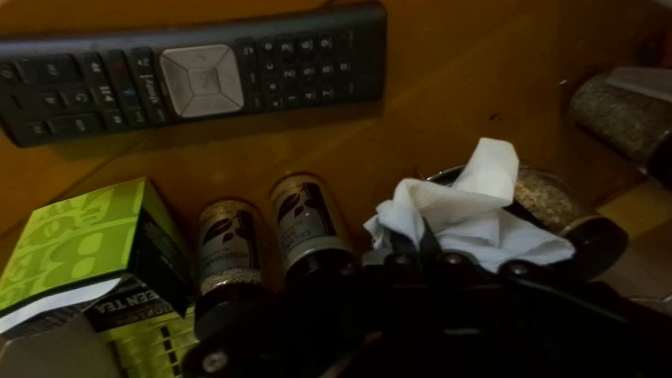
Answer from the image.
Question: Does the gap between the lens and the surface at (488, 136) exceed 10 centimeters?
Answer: Yes.

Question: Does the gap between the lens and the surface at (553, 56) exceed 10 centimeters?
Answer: Yes.

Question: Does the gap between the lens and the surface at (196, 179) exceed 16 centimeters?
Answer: Yes.

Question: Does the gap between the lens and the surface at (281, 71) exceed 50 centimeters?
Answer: No.

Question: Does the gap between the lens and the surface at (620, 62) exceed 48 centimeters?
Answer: No.

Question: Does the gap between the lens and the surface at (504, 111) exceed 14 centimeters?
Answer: Yes.

